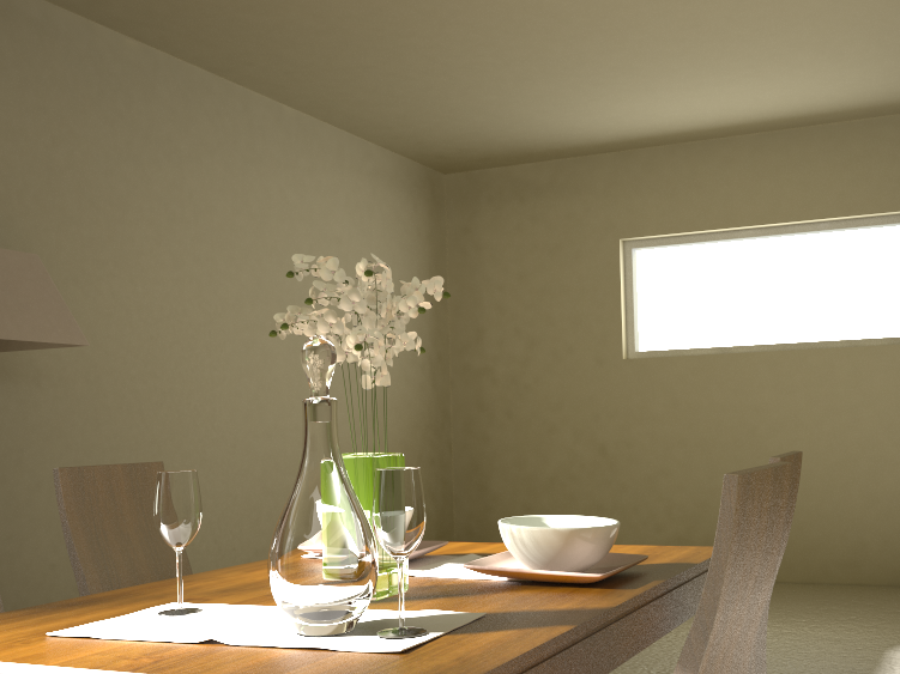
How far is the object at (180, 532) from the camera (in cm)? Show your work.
Endpoints: (176, 471), (182, 615)
Physical size ≈ 23.7 cm
Size in pixels = sqrt((182 - 176)^2 + (615 - 471)^2) = 144 px
Focal length ≈ 1060 px
Depth = focal length * physical size / size in pixels = 1060 * 23.7 / 144 = 174.5 cm
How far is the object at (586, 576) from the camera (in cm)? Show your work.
Endpoints: (464, 564), (631, 567)
Physical size ≈ 32.0 cm
Size in pixels = sqrt((631 - 464)^2 + (567 - 564)^2) = 167 px
Depth = focal length * physical size / size in pixels = 1060 * 32.0 / 167 = 203.1 cm
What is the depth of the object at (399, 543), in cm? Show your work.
Endpoints: (398, 467), (399, 640)
Physical size ≈ 24.2 cm
Size in pixels = sqrt((399 - 398)^2 + (640 - 467)^2) = 173 px
Depth = focal length * physical size / size in pixels = 1060 * 24.2 / 173 = 148.3 cm
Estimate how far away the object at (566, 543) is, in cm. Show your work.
Endpoints: (499, 534), (617, 534)
Physical size ≈ 22.5 cm
Size in pixels = 617 - 499 = 118 px
Depth = focal length * physical size / size in pixels = 1060 * 22.5 / 118 = 202.1 cm
